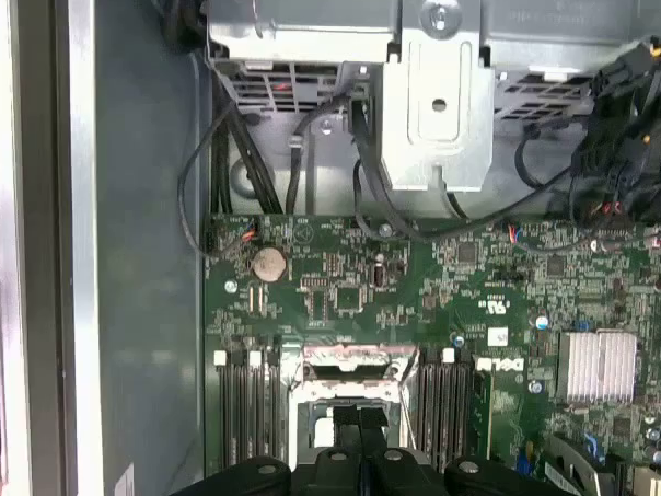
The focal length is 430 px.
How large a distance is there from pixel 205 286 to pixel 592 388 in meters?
0.262

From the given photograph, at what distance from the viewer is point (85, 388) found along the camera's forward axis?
12.0cm

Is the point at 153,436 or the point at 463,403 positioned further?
the point at 463,403

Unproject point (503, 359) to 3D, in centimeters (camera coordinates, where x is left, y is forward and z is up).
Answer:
(-11.7, 28.8, -7.6)

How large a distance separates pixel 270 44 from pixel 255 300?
153mm

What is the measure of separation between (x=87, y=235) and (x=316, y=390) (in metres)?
0.188

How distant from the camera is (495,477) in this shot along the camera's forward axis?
0.098 metres

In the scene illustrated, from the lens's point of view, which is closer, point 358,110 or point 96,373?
point 96,373

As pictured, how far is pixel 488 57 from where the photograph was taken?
190mm

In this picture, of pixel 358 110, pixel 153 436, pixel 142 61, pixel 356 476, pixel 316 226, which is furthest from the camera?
pixel 316 226

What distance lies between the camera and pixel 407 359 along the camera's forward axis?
28.0 cm

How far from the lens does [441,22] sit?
0.607 feet

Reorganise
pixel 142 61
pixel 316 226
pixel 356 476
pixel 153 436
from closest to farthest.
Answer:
pixel 356 476
pixel 142 61
pixel 153 436
pixel 316 226

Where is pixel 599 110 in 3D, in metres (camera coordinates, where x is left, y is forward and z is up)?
(-0.133, 0.213, 0.068)

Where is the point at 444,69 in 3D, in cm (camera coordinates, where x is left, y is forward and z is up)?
(-4.9, 18.5, 7.6)

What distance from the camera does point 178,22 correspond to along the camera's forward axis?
19.2cm

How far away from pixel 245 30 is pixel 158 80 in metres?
0.043

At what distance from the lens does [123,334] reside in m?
0.149

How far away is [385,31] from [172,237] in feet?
0.445

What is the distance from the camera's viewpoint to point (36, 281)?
0.383 ft

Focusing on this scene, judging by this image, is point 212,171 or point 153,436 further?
point 212,171

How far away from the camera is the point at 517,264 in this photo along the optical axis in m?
0.286

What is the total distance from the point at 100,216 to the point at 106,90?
1.45 inches
